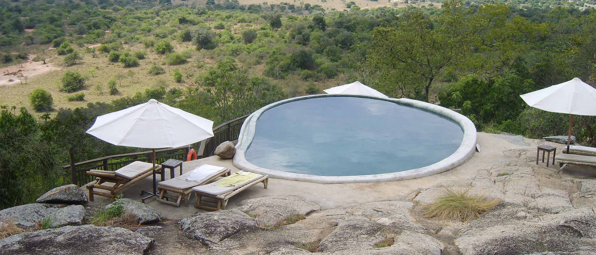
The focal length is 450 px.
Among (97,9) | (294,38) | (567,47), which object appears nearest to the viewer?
(567,47)

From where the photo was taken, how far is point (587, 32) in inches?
984

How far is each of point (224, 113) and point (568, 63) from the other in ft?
58.0

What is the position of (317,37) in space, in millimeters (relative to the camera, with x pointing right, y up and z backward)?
(2038, 9539, -47625)

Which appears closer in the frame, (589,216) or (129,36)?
(589,216)

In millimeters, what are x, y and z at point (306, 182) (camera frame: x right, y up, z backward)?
(170, -1110, -9109)

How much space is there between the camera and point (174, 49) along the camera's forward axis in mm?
49375

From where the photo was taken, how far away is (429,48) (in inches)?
909

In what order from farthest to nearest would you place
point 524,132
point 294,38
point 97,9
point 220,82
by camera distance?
1. point 97,9
2. point 294,38
3. point 220,82
4. point 524,132

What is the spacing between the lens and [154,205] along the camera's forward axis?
25.9 ft

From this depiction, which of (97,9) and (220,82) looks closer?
(220,82)

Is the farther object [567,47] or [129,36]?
[129,36]

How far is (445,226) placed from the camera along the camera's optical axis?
6535mm

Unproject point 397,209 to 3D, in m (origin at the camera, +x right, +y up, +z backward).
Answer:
(1.62, -1.35, -7.37)

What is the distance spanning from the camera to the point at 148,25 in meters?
60.6

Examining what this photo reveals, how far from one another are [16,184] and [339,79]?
30.6 meters

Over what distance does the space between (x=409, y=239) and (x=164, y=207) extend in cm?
429

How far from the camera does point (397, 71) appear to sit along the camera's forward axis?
23.7 m

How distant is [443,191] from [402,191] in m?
0.98

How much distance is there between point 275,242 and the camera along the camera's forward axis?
18.6 ft

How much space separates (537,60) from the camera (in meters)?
28.1

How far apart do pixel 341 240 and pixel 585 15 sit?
44624 mm

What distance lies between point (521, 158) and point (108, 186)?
910 centimetres
